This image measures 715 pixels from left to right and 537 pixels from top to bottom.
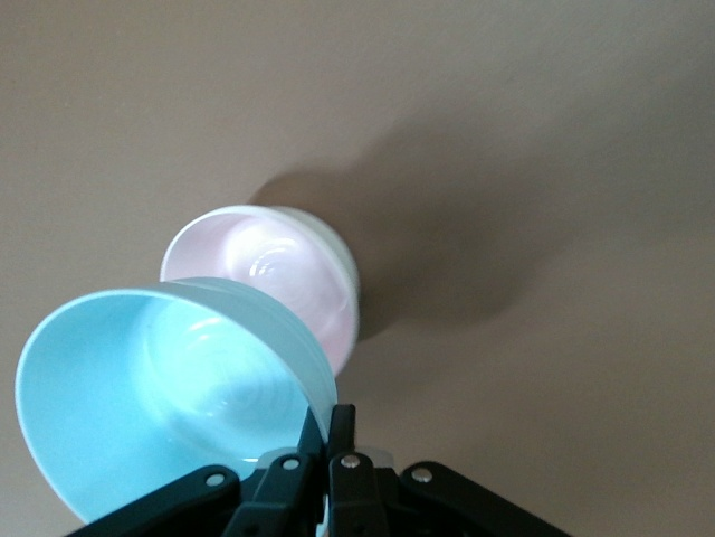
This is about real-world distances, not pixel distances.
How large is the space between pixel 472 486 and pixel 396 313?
6.96 inches

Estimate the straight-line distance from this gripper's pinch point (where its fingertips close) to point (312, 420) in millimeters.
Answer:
21

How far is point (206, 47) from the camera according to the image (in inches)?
9.84

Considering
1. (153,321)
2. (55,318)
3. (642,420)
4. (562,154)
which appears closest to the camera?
(55,318)

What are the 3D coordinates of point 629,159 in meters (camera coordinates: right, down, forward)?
(0.136, -0.056, 0.217)

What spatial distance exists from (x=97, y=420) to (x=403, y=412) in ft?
0.626

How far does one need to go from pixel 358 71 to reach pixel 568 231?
0.474ft

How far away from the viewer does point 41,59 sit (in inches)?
11.06

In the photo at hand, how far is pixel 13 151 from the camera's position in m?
0.314

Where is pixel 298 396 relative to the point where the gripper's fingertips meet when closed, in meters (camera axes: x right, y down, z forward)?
(-0.016, -0.005, 0.025)

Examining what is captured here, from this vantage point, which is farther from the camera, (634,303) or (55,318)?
(634,303)

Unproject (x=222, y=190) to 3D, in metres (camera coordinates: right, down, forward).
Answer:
(-0.089, -0.052, 0.280)

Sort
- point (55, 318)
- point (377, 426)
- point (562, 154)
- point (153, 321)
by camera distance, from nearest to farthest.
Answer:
point (55, 318)
point (153, 321)
point (562, 154)
point (377, 426)

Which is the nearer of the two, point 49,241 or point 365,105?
point 365,105

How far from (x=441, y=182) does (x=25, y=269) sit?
345 mm

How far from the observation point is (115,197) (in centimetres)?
30.5

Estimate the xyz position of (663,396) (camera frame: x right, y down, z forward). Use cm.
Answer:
(18.1, 7.5, 25.5)

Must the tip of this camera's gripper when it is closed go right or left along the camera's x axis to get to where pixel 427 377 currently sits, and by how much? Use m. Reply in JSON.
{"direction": "right", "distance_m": 0.056}

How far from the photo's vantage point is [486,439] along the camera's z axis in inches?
11.57

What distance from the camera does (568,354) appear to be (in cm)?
26.2

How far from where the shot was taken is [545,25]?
20.5 centimetres

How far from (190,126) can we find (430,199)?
6.18 inches

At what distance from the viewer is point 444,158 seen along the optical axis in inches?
9.44

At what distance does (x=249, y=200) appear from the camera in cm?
27.8

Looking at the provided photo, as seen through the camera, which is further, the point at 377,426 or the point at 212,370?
the point at 377,426

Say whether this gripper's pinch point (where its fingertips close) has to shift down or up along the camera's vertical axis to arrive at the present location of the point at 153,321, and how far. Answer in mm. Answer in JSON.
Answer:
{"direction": "up", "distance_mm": 38}

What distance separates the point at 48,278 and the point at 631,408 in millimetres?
438
